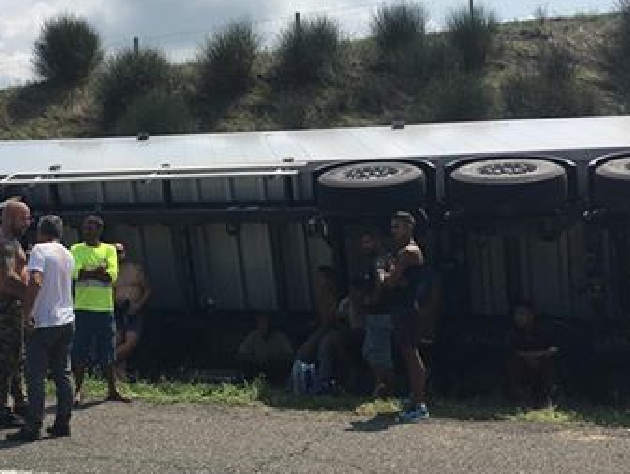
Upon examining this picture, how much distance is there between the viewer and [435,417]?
760 cm

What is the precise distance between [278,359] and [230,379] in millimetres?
556

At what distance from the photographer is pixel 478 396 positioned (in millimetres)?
8836

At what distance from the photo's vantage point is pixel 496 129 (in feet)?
34.8

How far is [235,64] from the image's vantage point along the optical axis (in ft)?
76.0

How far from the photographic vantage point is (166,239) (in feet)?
33.8

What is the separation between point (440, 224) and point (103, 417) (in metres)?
3.44

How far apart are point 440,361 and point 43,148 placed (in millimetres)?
5076

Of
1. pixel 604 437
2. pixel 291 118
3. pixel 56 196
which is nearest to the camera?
pixel 604 437

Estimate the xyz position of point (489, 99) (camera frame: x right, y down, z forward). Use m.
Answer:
(3.46, -2.74, 20.89)

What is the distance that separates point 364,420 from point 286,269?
288 cm

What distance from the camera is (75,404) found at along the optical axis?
25.9 feet

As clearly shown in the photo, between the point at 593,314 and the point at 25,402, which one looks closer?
the point at 25,402

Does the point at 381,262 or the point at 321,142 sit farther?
the point at 321,142

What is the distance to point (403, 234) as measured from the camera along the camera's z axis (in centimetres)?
784

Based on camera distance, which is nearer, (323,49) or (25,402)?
(25,402)

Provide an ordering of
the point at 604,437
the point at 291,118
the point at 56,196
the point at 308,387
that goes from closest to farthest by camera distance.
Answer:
the point at 604,437 < the point at 308,387 < the point at 56,196 < the point at 291,118

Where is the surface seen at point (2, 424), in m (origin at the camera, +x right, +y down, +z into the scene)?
(-2.16, 1.30, 7.13)

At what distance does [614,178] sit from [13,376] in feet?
16.5

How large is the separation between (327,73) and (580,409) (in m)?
15.9

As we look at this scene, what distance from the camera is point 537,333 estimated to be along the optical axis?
8.84 metres

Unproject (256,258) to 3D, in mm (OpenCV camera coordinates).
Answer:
(-574, 207, 10112)

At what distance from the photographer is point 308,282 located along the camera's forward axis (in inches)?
395
